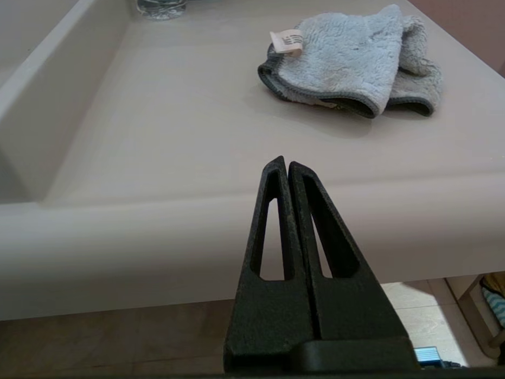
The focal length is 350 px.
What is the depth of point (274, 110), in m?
0.285
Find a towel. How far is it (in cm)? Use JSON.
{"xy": [361, 71], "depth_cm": 25.7}
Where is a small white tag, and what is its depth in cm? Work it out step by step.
Position in the image: (286, 40)
Edge pixels: (272, 43), (302, 43)
Size in the image = 302 - 272 = 30 px
Actual size: about 2.3 cm
Distance from the camera = focal length * actual size / size in the image = 350 * 2.3 / 30 = 26.8 cm
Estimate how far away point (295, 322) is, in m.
0.071
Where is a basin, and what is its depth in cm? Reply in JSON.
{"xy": [16, 46], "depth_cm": 42.7}
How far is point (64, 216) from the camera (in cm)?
20.5
